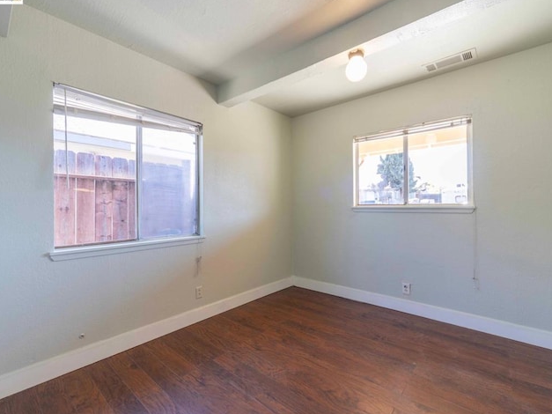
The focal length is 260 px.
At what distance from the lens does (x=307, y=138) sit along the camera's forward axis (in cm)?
373

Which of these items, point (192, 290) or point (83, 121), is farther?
point (192, 290)

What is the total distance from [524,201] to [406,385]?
185 centimetres

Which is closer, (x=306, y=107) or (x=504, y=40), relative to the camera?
(x=504, y=40)

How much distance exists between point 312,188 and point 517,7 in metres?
2.49

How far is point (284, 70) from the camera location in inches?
89.4

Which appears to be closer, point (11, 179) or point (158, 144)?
point (11, 179)

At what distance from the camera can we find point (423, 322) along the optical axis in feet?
8.58

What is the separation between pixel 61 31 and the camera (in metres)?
1.85

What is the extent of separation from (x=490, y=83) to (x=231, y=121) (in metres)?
2.59

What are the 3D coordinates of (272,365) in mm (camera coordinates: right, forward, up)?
(-27, 1941, -1187)

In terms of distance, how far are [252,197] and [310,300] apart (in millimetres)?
1498

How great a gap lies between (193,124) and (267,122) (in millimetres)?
1166

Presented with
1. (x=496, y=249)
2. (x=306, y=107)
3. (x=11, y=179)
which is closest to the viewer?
(x=11, y=179)

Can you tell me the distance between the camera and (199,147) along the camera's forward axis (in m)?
2.75

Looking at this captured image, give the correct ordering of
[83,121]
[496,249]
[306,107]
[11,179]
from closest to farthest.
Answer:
[11,179] < [83,121] < [496,249] < [306,107]

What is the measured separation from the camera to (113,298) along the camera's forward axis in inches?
82.5

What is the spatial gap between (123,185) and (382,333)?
2.70m

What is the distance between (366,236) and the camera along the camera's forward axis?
3.17 metres

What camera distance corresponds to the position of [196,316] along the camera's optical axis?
2649 mm

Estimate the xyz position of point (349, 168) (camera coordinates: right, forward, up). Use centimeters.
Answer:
(95, 330, 49)

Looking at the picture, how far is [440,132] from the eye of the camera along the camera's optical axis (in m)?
2.71

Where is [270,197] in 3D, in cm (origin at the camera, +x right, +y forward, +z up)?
(-7, 359, 13)
